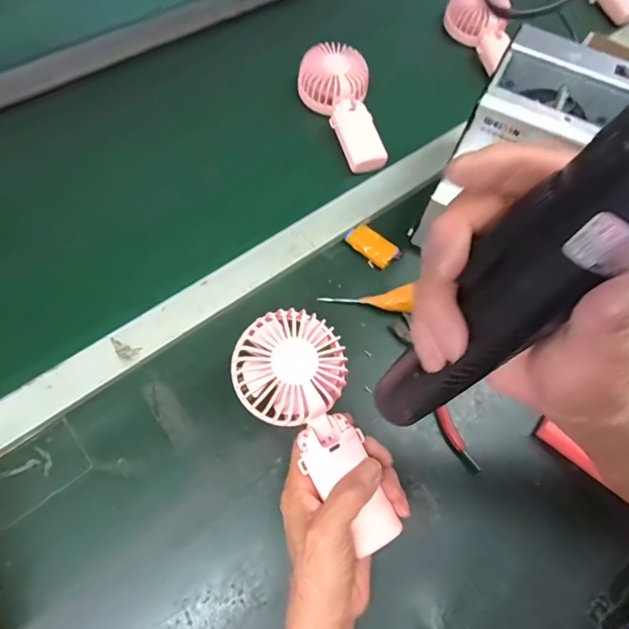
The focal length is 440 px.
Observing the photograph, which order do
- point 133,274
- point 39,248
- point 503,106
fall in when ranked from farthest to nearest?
point 133,274 > point 39,248 > point 503,106

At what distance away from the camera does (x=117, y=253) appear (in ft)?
2.544

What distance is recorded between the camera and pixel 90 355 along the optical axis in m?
0.392

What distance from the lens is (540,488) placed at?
0.378 metres

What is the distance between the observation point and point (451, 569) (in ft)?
1.144

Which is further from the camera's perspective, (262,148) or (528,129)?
(262,148)

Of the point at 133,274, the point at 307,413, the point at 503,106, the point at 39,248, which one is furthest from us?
the point at 133,274

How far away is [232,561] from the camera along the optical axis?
1.113ft

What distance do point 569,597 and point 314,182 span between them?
0.657 metres

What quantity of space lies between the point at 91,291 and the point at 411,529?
2.133 feet

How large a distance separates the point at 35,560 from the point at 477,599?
0.335 meters

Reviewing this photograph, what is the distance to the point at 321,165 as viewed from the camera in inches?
29.89

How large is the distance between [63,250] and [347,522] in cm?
67.2

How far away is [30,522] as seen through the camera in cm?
33.4

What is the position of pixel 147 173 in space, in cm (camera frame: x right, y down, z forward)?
(-30.4, -25.7, 78.0)

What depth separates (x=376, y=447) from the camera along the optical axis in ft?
1.092

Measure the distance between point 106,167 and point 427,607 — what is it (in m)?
0.773

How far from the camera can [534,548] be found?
357 millimetres

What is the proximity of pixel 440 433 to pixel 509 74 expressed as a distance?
344 mm

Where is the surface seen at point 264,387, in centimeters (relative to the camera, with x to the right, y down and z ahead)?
(-3.7, 5.4, 32.4)

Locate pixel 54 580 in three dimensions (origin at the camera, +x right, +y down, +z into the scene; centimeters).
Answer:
(-19.2, 19.6, 32.2)

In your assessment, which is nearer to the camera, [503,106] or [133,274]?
[503,106]
